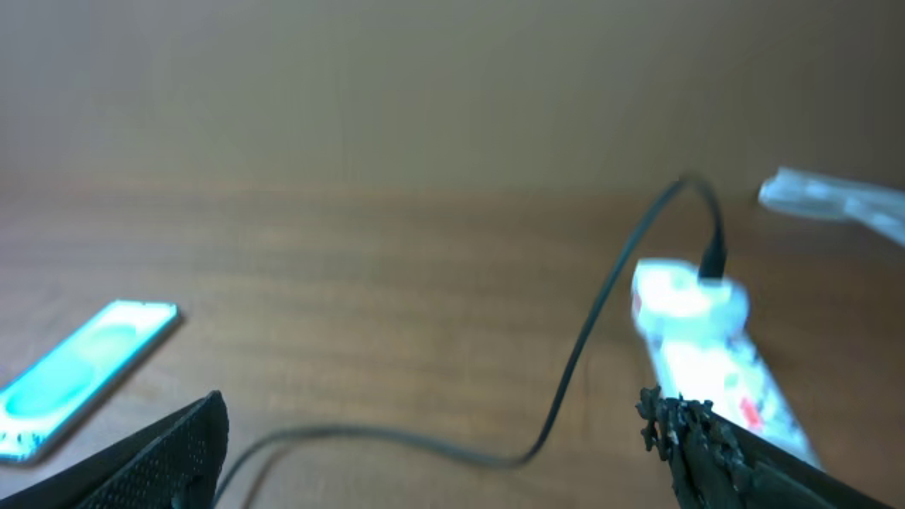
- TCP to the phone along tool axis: 16.2 cm
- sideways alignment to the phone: left 26.7 cm
